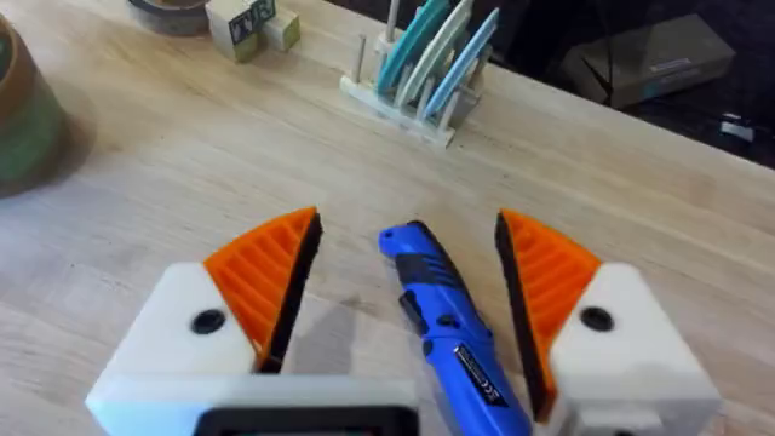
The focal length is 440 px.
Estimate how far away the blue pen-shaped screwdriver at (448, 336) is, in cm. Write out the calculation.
Physical size ≈ 5.0 cm
Edges: (422, 348), (482, 322)
Apparent size = sqrt((482 - 422)^2 + (348 - 322)^2) = 65 px
Distance = focal length * physical size / apparent size = 440 * 5.0 / 65 = 33.8 cm
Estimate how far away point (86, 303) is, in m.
0.34
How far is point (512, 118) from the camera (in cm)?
47.8
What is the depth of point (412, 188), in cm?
42.3
